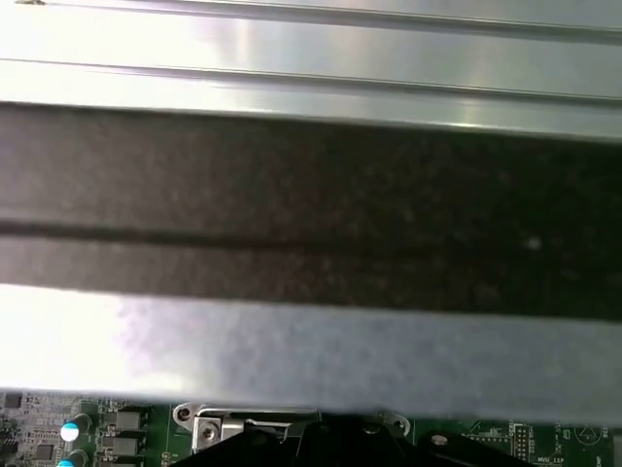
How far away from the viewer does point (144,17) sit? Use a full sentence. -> The estimated depth of point (144,17) from the camera is 21.1 cm.
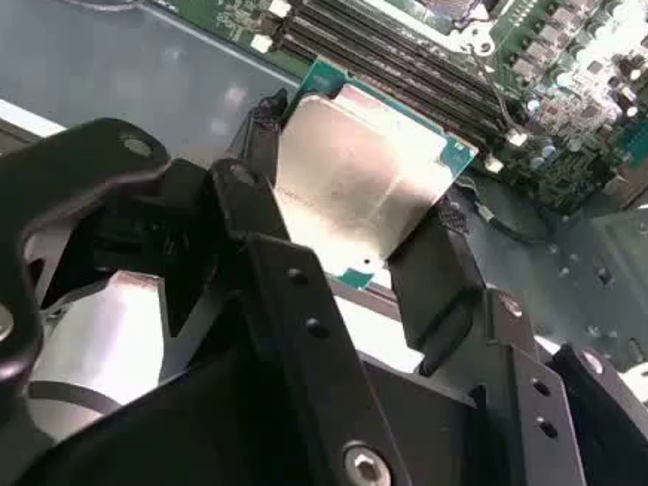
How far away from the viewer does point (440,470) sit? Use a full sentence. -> The estimated depth of point (440,470) from the camera is 8.1 cm.
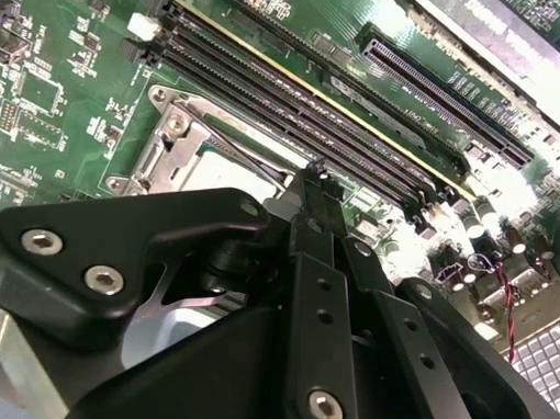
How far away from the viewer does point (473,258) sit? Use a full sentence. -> The estimated depth of point (473,258) from the camera is 23.2 cm.
